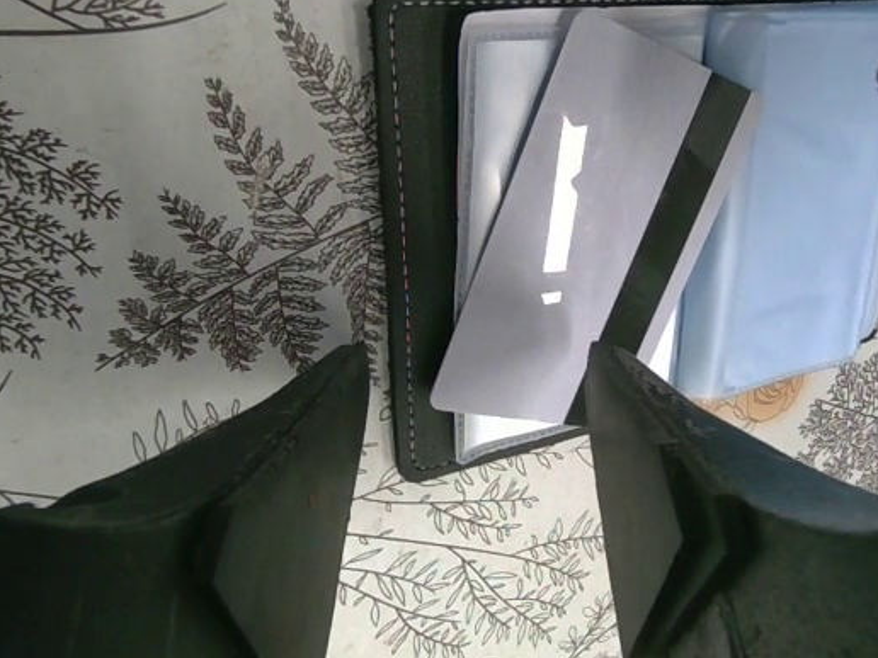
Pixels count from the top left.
how far ahead of the gripper tips is the card holder at (419, 9) along its axis
A rough figure will do. Write numbers in words.
=> Thirty-seven millimetres
What side-to-side motion aligns the claw with the card holder at (419, 9)? A rough figure will do. Write numbers in words.
=> Left by ten millimetres
